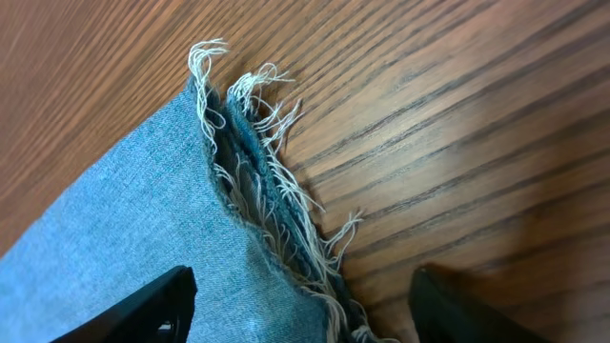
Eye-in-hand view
the frayed hem @ column 268, row 181 depth estimate (centimetres)	12
wrist frame vert delta from the tool axis to the frayed hem @ column 268, row 181 (centimetres)	up 2
